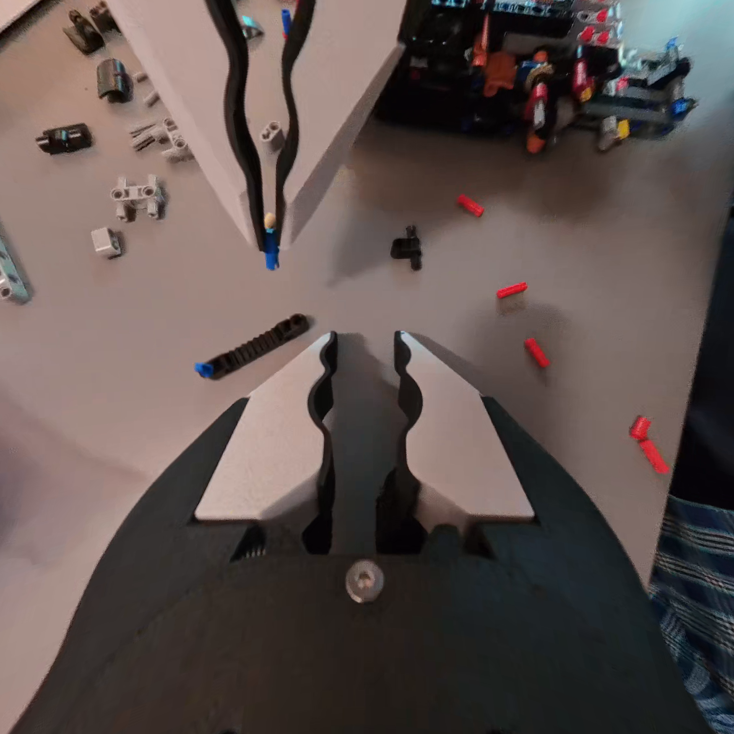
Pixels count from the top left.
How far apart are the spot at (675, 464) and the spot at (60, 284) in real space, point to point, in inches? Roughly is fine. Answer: around 13 in
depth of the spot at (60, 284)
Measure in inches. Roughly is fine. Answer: around 6 in
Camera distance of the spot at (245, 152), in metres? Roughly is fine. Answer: around 0.08 m
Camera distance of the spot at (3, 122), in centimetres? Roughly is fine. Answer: around 18 cm
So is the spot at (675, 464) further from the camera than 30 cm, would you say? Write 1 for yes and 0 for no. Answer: 0
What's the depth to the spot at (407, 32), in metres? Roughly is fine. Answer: around 0.07 m
